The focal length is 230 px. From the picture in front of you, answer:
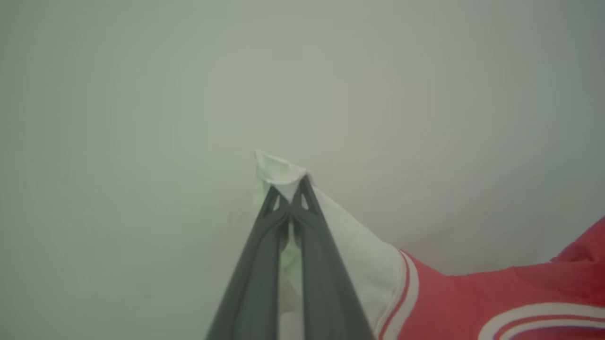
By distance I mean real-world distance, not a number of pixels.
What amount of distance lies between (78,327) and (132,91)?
333 mm

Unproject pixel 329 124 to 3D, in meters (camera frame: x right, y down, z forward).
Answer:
(0.030, -0.041, 0.250)

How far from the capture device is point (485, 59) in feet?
0.960

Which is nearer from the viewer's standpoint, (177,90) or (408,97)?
(177,90)

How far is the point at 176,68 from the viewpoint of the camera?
0.214 m

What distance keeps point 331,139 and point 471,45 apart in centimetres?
22.2

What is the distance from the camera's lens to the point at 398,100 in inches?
10.18

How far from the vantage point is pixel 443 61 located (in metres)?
0.276

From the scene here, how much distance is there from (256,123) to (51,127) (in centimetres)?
20.0

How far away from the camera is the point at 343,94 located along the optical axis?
9.55 inches

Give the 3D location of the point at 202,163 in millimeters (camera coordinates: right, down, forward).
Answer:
(-105, 0, 244)

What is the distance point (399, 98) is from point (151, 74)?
10.05 inches

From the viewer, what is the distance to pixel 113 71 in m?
0.208

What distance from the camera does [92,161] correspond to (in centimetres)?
22.8

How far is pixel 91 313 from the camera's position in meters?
0.287

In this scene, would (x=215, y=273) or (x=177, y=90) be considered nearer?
(x=177, y=90)

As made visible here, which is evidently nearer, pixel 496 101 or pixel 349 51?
pixel 349 51

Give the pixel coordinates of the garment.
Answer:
(477,302)
